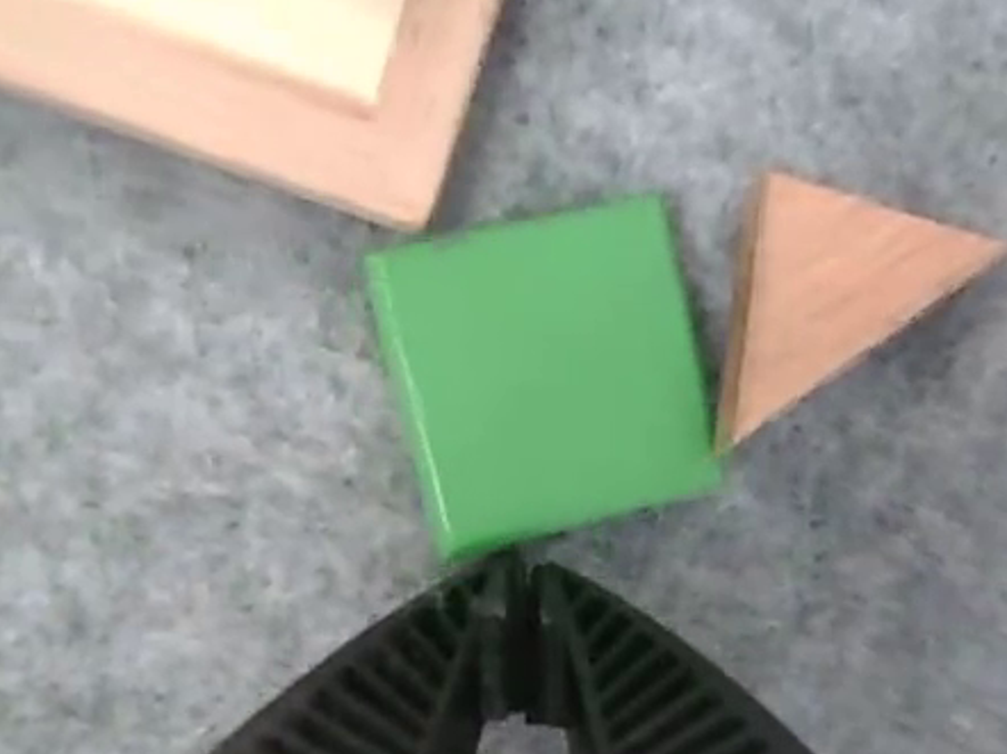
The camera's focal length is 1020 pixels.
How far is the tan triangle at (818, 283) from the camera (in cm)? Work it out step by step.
Physical span ≈ 2.4 cm
Endpoints: (754, 192), (867, 352)
Span in pixels = √((867 − 754)² + (352 − 192)²) = 196 px
Depth = focal length × physical span / span in pixels = 1020 × 2.4 / 196 = 12.5 cm
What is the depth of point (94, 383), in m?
0.116
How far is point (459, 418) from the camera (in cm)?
11.6
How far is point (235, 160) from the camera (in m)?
0.111
